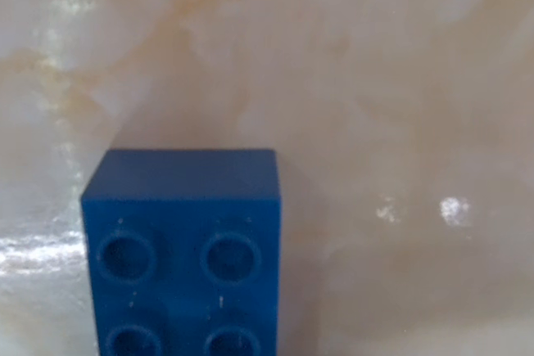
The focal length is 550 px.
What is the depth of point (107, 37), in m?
0.10
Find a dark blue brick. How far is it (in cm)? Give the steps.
Location: (179, 210)
Edge pixels: (90, 273), (280, 274)
Size in pixels = √((280 - 90)² + (274 - 273)²) = 190 px
True size ≈ 3.0 cm
Distance from the camera = focal length · true size / size in pixels = 550 · 3.0 / 190 = 8.7 cm
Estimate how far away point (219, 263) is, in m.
0.09
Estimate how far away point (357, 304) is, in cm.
11.4
